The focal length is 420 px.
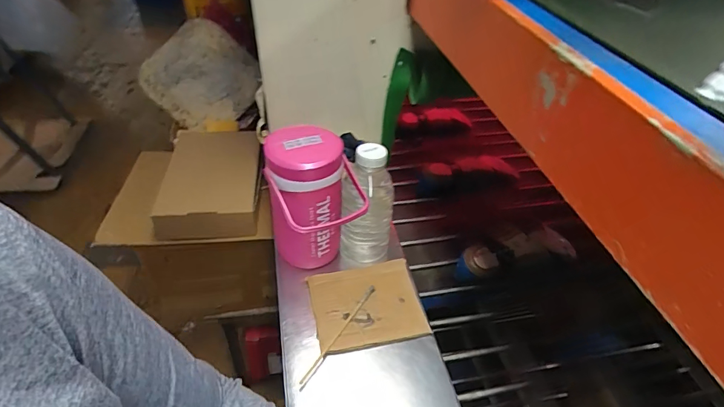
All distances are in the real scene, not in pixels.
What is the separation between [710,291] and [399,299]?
507 mm

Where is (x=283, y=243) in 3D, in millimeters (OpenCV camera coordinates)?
(-142, 72, 751)

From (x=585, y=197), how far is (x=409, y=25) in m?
0.517

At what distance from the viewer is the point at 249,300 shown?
1.099 m

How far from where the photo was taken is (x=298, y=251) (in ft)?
2.439

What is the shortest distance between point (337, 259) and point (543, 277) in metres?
0.436

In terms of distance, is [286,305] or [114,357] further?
[286,305]

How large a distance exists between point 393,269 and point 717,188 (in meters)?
0.562

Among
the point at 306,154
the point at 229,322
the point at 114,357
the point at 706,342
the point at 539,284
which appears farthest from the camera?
the point at 229,322

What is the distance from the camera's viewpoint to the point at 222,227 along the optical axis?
897mm

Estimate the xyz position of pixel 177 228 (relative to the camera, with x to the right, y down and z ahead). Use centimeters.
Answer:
(-39.0, 5.2, 87.9)

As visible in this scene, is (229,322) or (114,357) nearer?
(114,357)

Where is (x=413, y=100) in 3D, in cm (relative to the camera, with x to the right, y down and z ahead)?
(9.6, -19.0, 77.0)

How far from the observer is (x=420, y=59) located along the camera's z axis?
2.516 feet

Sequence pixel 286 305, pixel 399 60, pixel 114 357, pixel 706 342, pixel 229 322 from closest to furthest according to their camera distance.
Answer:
pixel 114 357
pixel 706 342
pixel 286 305
pixel 399 60
pixel 229 322

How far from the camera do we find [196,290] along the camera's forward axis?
1032 millimetres

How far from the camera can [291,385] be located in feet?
1.968

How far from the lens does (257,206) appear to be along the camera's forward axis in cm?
89.5

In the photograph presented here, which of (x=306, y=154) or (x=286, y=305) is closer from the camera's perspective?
(x=306, y=154)

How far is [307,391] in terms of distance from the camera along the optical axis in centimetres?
60.0

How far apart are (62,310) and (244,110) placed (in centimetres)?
112.2

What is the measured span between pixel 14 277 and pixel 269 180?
474mm

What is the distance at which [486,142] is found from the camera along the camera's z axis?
1.197 m
